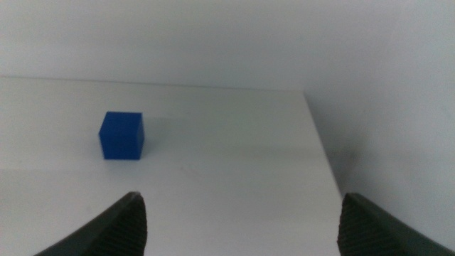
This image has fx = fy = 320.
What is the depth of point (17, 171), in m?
0.448
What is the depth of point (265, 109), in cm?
61.2
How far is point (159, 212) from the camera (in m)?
0.423
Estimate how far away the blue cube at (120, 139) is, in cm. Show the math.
Physical span ≈ 7.2 cm
Endpoints: (120, 159), (122, 111)
Span in the image = √((122 − 120)² + (159 − 111)²) = 48 px
Depth = focal length × physical span / span in the image = 320 × 7.2 / 48 = 48.0 cm
